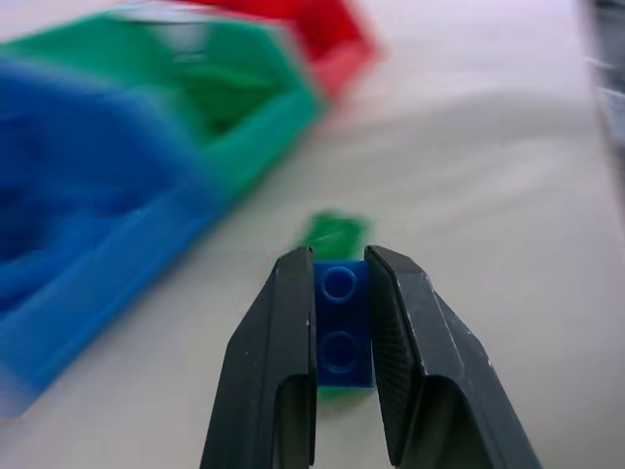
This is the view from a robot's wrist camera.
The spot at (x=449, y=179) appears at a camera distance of 26.3 cm.
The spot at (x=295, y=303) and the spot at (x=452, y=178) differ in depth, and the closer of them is the spot at (x=295, y=303).
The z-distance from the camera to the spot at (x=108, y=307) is 15.7 cm.
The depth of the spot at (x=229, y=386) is 5.9 cm.
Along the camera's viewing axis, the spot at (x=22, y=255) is 19.4 cm out.
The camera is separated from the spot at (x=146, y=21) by 27.3 cm.
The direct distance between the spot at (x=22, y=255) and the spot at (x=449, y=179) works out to 25.6 cm.
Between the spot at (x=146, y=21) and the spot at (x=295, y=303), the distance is 28.6 cm.
